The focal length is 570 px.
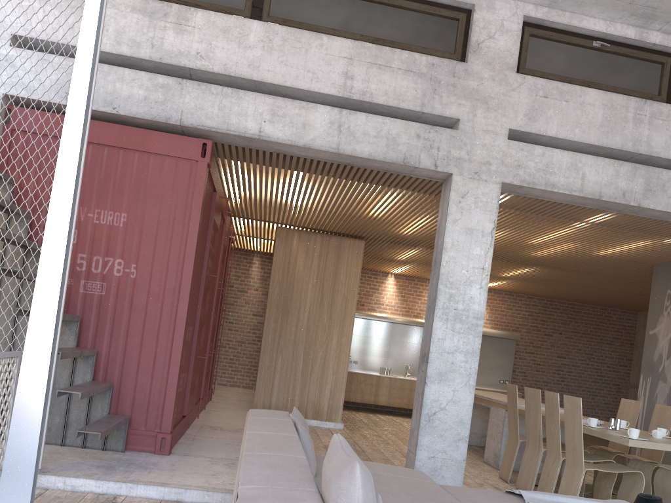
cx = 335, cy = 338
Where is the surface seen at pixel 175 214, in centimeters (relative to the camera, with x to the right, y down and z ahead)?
(-156, -120, 559)

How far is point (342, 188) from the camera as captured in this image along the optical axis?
694 cm

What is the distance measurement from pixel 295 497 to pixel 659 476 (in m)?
5.04

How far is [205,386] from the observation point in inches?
342

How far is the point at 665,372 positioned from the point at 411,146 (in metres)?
5.31

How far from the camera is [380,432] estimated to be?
983cm

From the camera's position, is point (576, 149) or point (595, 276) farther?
point (595, 276)

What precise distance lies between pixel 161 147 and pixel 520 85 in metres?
3.68

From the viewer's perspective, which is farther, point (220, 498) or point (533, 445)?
point (533, 445)

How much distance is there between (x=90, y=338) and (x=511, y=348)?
34.6ft

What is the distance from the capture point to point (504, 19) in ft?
19.3

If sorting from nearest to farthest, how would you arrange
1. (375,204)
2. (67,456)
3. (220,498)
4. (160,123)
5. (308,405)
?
(220,498) → (67,456) → (160,123) → (375,204) → (308,405)

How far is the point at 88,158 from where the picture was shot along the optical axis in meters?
5.48

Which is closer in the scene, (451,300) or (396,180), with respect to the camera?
(451,300)

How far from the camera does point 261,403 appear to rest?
9.45 m

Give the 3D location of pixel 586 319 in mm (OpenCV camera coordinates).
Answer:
(6317, -455, 14445)

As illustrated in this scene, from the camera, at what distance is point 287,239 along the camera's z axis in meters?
9.50

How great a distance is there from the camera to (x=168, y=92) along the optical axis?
546 cm

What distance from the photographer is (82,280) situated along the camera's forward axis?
216 inches

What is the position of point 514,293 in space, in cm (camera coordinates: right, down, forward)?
(443, -110, 1420)

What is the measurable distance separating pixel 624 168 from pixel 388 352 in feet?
25.6

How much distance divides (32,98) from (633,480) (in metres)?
6.73

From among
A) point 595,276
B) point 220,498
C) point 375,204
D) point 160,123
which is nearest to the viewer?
point 220,498
